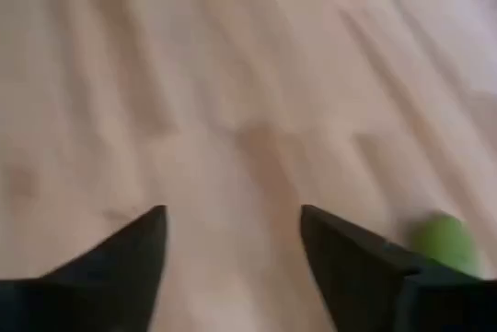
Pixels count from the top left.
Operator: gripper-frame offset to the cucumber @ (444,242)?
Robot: 15.4 centimeters right, 6.7 centimeters down, 8.1 centimeters forward
